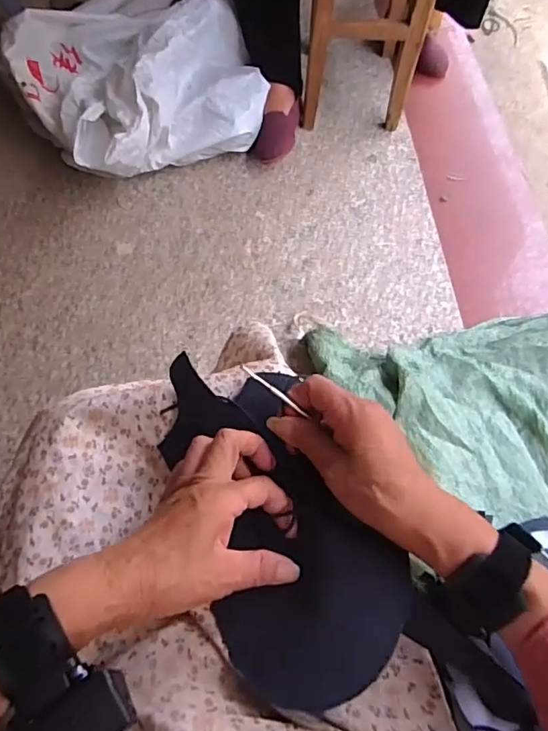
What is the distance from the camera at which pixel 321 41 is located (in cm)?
95.3

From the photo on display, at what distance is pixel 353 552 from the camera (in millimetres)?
349

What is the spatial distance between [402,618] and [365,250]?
78.5 centimetres

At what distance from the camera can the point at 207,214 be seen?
1.035 m

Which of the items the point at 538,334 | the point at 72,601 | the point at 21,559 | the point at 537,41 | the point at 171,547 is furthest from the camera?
the point at 537,41

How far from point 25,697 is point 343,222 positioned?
92.1 centimetres

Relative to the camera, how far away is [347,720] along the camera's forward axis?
33.6 cm

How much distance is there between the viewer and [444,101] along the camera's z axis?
119.4 centimetres

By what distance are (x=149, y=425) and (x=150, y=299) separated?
1.834ft

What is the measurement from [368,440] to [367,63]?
1.220 metres

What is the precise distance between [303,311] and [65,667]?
0.722m

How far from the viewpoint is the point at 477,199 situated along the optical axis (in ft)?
3.454

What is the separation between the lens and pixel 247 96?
1.019m

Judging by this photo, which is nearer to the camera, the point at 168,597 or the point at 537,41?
the point at 168,597

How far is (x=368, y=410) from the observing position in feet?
1.150

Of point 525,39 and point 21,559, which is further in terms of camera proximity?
point 525,39

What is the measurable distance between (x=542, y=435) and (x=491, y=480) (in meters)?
0.119

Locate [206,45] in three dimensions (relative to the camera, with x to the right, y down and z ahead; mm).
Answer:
(-141, -673, 1030)

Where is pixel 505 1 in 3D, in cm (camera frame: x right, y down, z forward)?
(67.2, -105.7, 144.3)

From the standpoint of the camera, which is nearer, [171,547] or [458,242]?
[171,547]

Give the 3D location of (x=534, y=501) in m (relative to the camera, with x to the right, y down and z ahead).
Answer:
(0.386, 0.197, 0.813)

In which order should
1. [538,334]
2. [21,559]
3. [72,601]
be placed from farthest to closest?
[538,334], [21,559], [72,601]

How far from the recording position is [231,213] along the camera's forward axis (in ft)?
3.403
